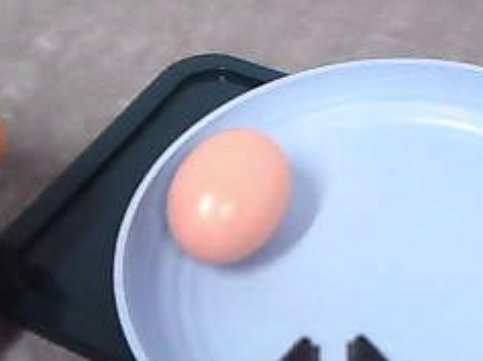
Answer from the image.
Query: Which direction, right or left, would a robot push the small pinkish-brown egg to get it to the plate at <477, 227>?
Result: right
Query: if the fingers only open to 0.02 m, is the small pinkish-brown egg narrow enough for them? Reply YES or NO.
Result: NO
